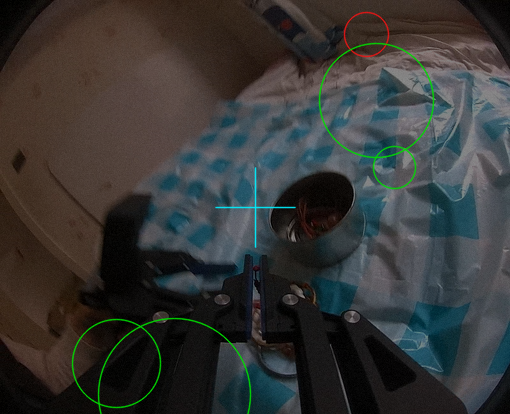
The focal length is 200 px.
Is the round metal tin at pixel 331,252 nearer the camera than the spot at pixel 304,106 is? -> yes
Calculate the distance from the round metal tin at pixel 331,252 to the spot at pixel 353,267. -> 2.7 cm
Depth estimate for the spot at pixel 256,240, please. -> 27.4 cm
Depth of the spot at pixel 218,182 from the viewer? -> 49.9 cm
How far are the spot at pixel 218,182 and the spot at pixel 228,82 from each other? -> 80.6 cm
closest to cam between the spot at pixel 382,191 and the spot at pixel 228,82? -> the spot at pixel 382,191
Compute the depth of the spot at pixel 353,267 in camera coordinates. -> 16.3 cm
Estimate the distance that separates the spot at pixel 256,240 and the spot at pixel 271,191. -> 8.8 cm
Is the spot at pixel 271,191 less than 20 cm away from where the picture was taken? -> no
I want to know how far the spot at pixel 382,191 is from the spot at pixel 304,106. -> 41.8 cm
